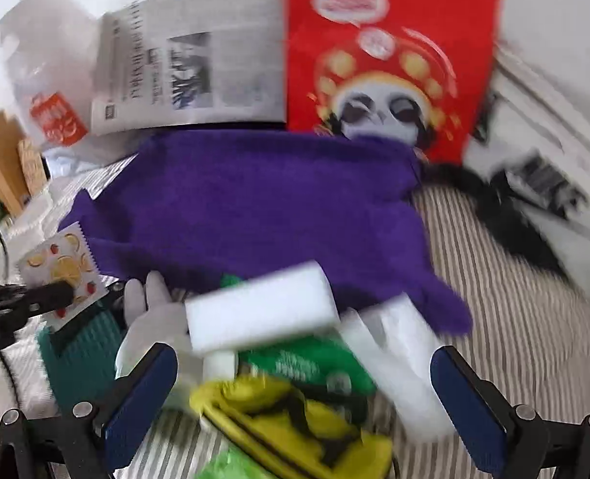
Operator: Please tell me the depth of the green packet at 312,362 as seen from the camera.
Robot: 7.5 inches.
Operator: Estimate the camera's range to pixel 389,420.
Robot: 6.6 inches.
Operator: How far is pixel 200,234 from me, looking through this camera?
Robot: 11.2 inches.
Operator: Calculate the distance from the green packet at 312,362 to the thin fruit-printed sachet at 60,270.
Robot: 8.0 inches.
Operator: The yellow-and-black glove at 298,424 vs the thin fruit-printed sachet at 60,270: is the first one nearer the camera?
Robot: Yes.
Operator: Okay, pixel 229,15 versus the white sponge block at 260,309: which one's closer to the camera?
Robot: The white sponge block at 260,309.
